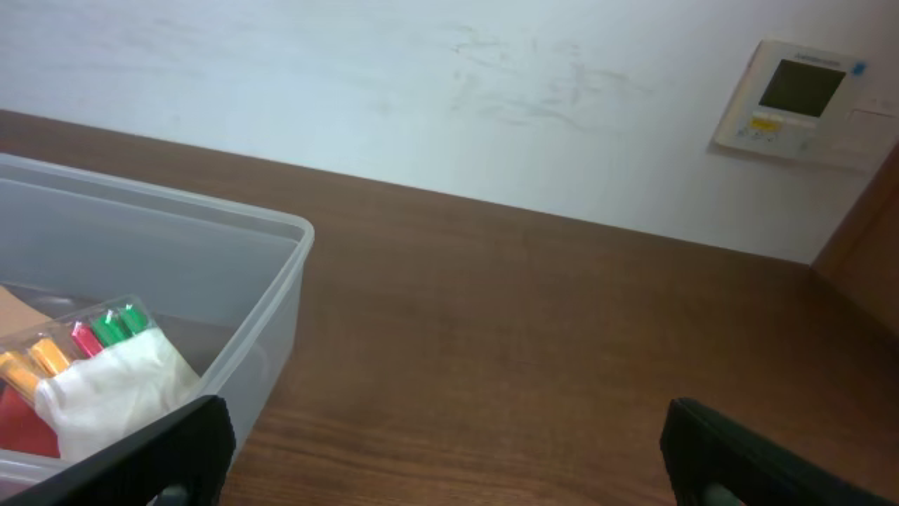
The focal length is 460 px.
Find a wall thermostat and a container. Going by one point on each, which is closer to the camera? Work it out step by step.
Wall thermostat: pixel (794, 118), depth: about 56.4 cm
Container: pixel (107, 236), depth: about 30.6 cm
Depths: 30.6 < 56.4
Closer to the camera: container
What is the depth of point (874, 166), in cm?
59.6
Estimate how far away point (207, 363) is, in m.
0.308
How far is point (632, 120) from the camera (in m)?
0.583
